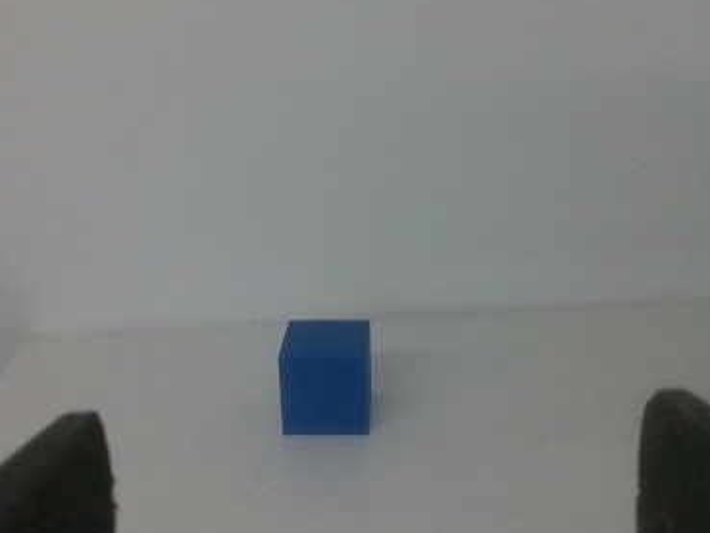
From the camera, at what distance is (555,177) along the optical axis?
2.090ft

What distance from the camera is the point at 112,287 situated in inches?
25.76

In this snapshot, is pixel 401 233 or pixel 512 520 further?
pixel 401 233

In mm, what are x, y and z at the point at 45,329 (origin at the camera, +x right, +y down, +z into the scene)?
(-235, 48, 664)

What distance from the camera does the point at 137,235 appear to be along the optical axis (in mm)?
640

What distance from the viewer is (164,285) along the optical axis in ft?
2.150

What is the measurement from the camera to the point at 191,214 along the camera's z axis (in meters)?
0.636

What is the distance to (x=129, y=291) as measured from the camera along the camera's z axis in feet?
2.153

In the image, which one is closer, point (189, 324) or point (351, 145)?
point (351, 145)

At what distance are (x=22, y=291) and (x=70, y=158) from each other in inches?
4.39

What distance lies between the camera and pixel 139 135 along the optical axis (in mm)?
613

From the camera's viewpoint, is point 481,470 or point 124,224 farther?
point 124,224

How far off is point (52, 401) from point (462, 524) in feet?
0.943

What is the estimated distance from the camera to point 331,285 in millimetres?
661

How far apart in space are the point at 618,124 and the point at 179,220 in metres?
0.325

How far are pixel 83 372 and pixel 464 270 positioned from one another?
28.5cm

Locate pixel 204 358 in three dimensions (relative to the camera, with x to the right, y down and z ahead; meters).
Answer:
(-0.107, 0.066, 0.621)

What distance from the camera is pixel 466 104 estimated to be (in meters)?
0.615

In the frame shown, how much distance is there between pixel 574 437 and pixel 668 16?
29.9 centimetres

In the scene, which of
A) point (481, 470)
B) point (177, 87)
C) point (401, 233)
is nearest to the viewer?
point (481, 470)

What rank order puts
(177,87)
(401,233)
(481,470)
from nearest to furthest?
(481,470)
(177,87)
(401,233)

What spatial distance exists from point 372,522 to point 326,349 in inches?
4.14

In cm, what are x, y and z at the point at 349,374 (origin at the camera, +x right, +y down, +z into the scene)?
(-0.3, 6.1, 49.9)
